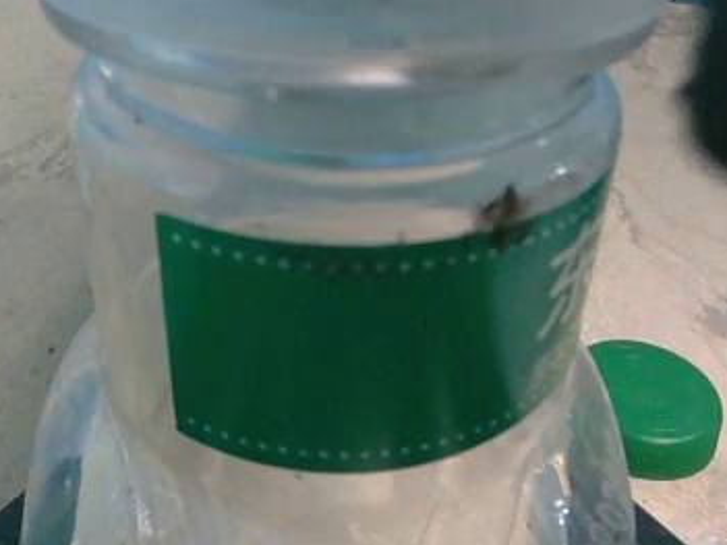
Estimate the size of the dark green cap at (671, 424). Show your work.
Real size ~ 3.7 cm
Edges: (644, 342), (688, 476)
Size in pixels = sqrt((688 - 644)**2 + (476 - 342)**2) = 141 px
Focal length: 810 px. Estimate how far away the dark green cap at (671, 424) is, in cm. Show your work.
Depth = focal length * real size / size in pixels = 810 * 3.7 / 141 = 21.3 cm
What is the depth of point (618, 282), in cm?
26.4
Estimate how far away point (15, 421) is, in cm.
21.1
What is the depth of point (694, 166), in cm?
33.0
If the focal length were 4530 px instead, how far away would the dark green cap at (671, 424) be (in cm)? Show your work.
Depth = focal length * real size / size in pixels = 4530 * 3.7 / 141 = 118.9 cm
